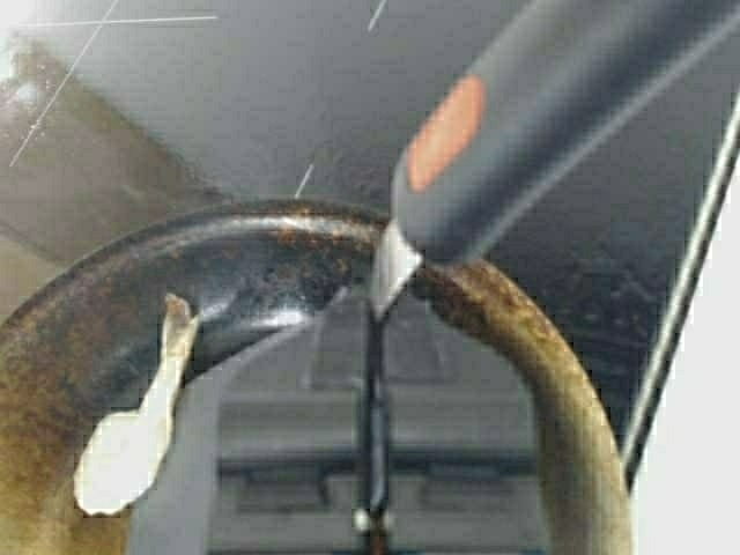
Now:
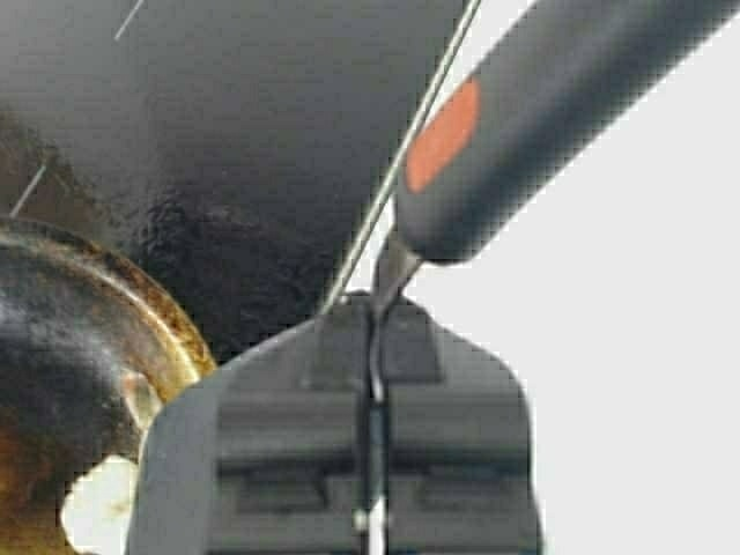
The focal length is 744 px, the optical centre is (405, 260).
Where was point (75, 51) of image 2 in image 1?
[325, 48]
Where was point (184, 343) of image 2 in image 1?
[522, 322]
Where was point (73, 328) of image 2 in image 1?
hidden
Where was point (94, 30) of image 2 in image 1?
[341, 25]
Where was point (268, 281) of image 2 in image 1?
[598, 252]
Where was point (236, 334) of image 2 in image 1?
[568, 315]
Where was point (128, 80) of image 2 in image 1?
[387, 65]
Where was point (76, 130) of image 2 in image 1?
[338, 123]
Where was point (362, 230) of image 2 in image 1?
[711, 181]
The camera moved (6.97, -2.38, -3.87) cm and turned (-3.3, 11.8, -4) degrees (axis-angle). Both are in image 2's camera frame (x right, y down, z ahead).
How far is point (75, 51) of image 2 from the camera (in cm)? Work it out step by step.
Same point in image 1: (325, 48)
Lens distortion: small
Without the rotation = (325, 48) rotated by (3.3, -11.8, 4) degrees = (179, -21)
Disparity in x = 179 − 75 = 104 px
Pixels from centre = 179 − 405 = -226 px
Depth = (focal length × move right − pixels from centre × move ahead) / disparity = (744 × 6.97 − (-226) × (-3.87)) / 104 = (5185.68 − 874.62) / 104 = 4311.06 / 104 = 41.5 cm
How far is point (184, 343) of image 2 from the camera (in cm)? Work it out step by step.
Same point in image 1: (522, 322)
Lens distortion: small
Without the rotation = (522, 322) rotated by (3.3, -11.8, 4) degrees = (365, 281)
Disparity in x = 365 − 184 = 181 px
Pixels from centre = 365 − 405 = -40 px
Depth = (focal length × move right − pixels from centre × move ahead) / disparity = (744 × 6.97 − (-40) × (-3.87)) / 181 = (5185.68 − 154.8) / 181 = 5030.88 / 181 = 27.8 cm
